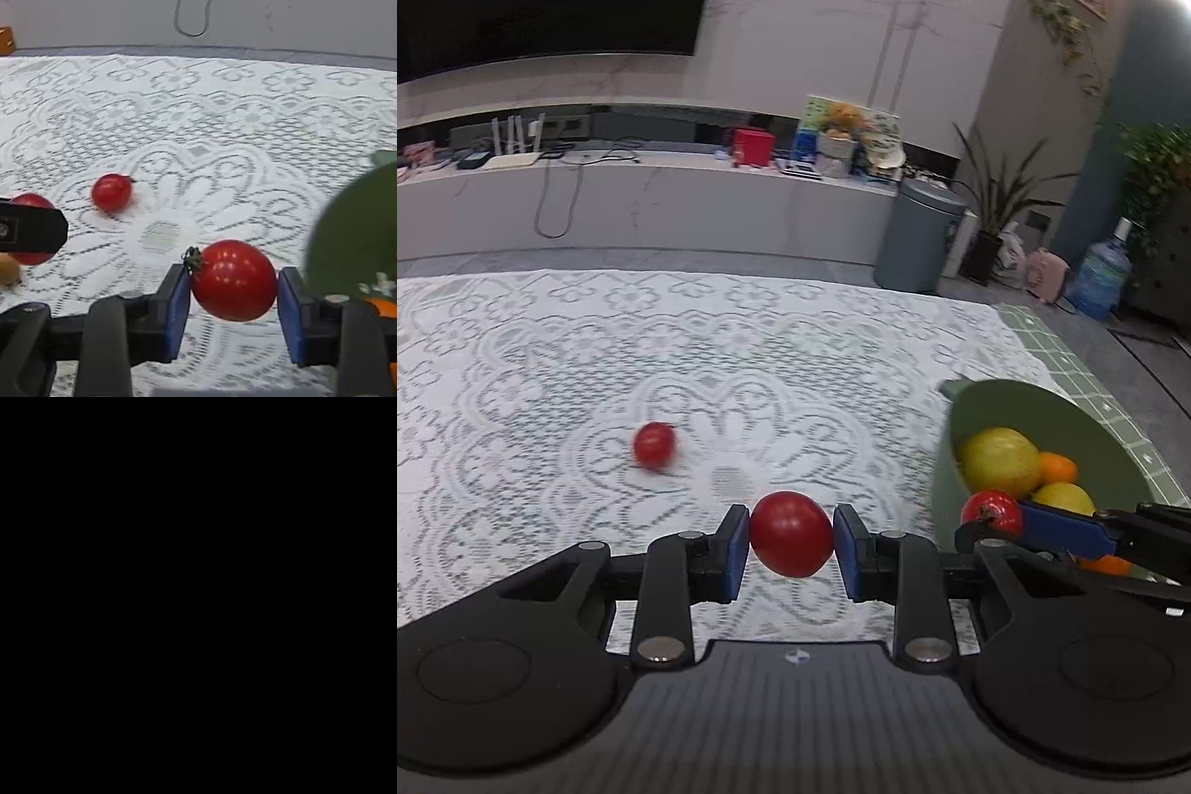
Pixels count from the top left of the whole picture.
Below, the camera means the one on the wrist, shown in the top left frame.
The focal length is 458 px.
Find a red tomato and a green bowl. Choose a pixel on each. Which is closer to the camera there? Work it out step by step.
Red tomato: pixel (233, 287), depth ≈ 14.0 cm
Green bowl: pixel (339, 221), depth ≈ 24.0 cm
Depths: 14.0 < 24.0
Answer: red tomato
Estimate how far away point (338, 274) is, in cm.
24.5
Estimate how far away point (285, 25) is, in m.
1.553
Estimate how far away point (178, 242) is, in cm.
33.1
